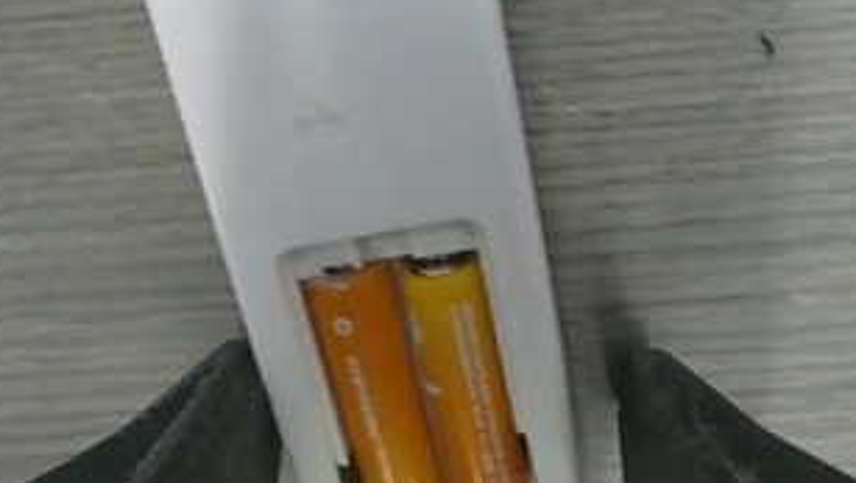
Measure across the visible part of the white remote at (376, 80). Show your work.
True span ~ 3.5 cm
Edge pixels: (181, 117), (510, 55)
Span in the image = sqrt((510 - 181)**2 + (117 - 55)**2) = 335 px
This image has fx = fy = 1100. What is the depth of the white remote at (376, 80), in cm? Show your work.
Depth = focal length * true span / span in the image = 1100 * 3.5 / 335 = 11.5 cm
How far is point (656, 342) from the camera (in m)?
0.150
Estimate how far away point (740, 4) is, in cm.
13.1
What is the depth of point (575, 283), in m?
0.146
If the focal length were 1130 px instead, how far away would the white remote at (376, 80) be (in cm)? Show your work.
Depth = focal length * true span / span in the image = 1130 * 3.5 / 335 = 11.8 cm
